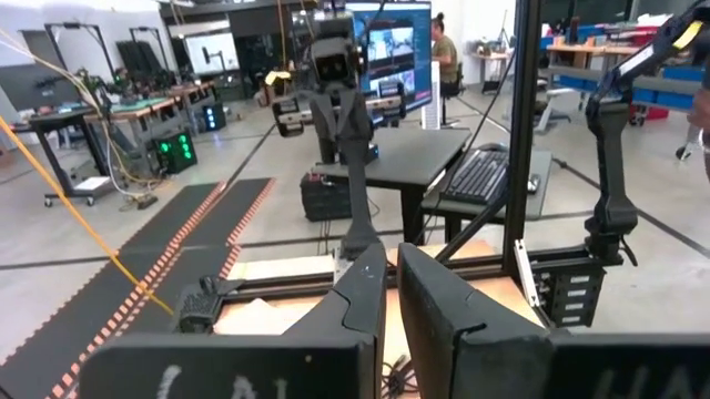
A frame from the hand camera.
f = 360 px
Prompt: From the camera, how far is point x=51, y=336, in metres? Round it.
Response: about 2.06 m

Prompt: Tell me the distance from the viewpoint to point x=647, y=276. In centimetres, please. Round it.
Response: about 219 cm

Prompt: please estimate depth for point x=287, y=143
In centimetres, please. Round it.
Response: about 539 cm

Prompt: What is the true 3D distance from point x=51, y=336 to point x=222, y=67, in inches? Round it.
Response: about 188 in

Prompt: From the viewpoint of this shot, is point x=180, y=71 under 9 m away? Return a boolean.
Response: true

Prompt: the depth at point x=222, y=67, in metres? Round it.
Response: about 5.77 m

